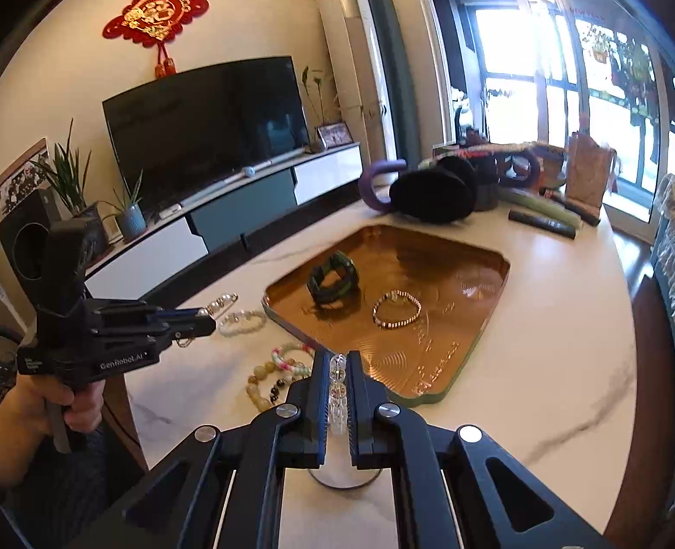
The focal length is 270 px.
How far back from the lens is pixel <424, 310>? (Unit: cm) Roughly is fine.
Maybe 28cm.
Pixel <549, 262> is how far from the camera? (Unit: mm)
About 312mm from the camera.
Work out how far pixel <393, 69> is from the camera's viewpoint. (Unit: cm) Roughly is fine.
The camera is 155cm from pixel <393, 69>.
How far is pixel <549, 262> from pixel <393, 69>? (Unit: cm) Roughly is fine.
They're about 199cm apart.
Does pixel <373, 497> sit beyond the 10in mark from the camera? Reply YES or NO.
NO.
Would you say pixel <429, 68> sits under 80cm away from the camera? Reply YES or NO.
NO.
